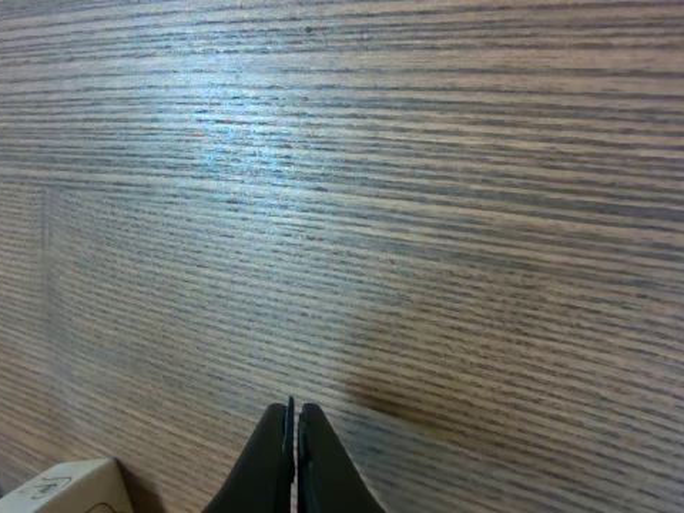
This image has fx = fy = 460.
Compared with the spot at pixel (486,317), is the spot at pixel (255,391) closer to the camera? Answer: No
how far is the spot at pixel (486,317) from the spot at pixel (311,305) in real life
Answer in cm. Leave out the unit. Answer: 3.8
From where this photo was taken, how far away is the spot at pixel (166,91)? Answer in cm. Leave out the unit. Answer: 11.3
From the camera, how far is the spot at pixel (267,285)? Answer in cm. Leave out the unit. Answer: 11.0
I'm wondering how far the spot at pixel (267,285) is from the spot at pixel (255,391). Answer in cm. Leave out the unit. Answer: 2.8
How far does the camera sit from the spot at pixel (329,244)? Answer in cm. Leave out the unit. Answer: 10.3
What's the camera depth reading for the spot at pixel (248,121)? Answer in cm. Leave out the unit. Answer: 10.6
